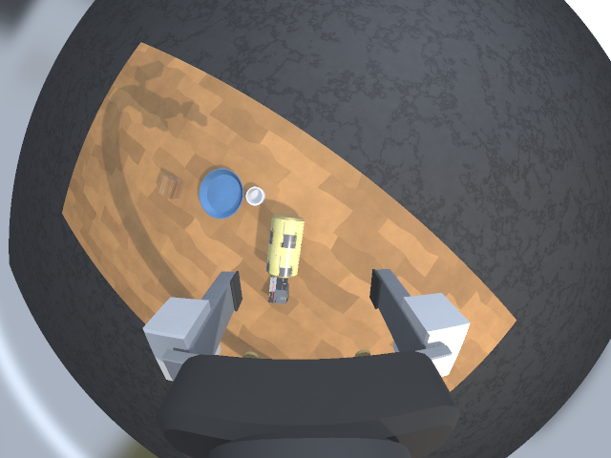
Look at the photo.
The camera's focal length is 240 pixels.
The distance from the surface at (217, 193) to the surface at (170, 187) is 11.6 cm.
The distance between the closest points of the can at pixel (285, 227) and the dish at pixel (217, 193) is 7.8 cm.
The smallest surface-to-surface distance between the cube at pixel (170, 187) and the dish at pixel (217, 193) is 5.9 cm.
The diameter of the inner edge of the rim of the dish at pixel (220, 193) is 10.9 cm.
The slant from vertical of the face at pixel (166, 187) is 88°.
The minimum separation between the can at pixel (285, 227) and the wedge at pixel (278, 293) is 0.9 cm.
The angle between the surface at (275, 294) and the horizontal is 27°.
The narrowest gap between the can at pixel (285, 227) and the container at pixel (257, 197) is 4.0 cm.
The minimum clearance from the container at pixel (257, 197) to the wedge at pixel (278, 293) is 15.3 cm.
